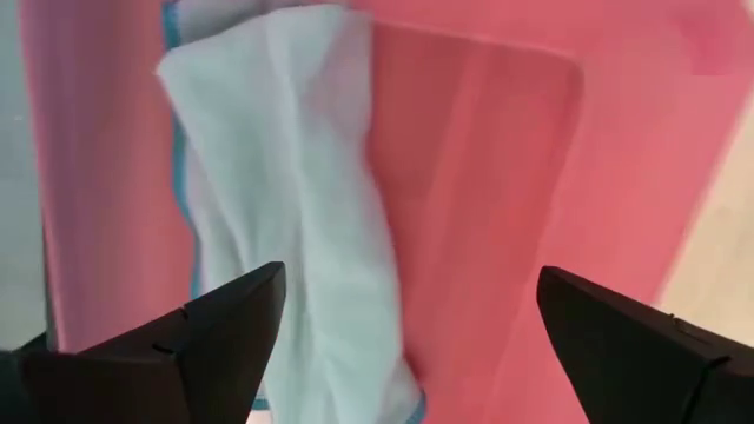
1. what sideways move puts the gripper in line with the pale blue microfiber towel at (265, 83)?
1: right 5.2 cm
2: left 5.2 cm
2
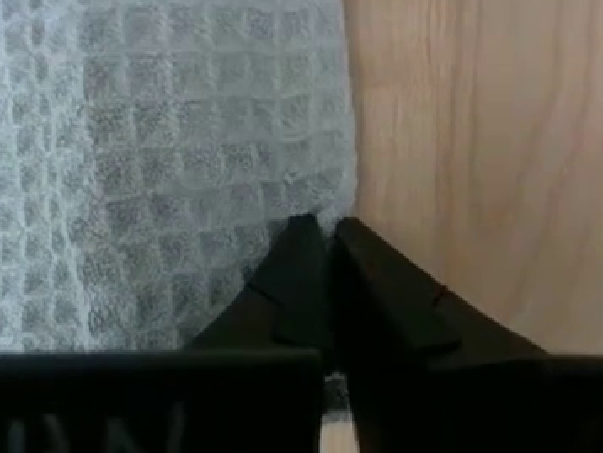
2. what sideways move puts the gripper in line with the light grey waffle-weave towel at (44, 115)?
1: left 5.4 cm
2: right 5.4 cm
1
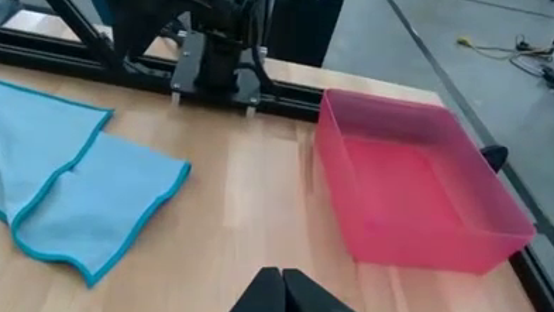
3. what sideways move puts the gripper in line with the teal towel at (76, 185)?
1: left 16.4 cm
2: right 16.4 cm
1
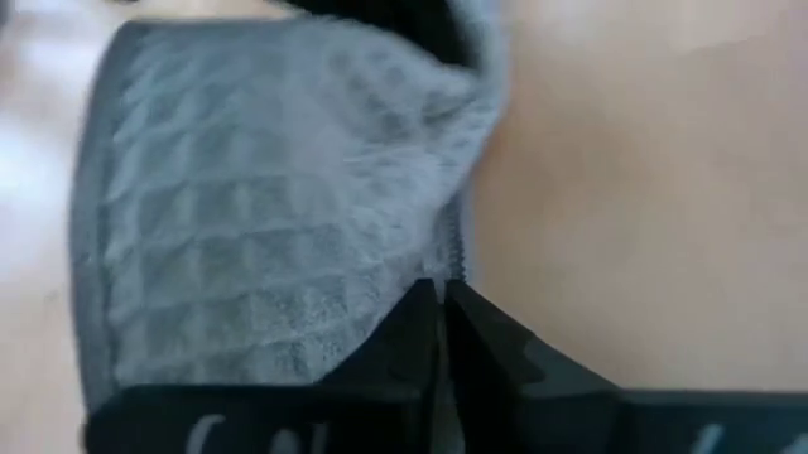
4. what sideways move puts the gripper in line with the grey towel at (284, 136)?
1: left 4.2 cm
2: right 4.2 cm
1
